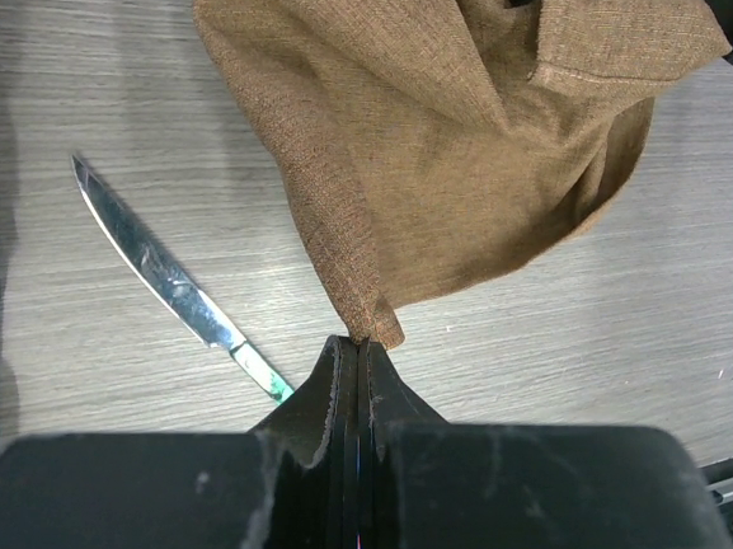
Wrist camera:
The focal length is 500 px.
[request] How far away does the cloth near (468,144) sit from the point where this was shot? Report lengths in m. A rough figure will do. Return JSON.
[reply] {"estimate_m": 0.27}
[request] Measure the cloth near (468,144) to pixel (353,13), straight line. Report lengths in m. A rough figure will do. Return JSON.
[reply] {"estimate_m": 0.11}
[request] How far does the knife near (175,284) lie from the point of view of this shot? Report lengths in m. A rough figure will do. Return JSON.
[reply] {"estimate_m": 0.26}
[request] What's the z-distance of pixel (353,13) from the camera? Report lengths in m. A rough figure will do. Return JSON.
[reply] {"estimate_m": 0.19}
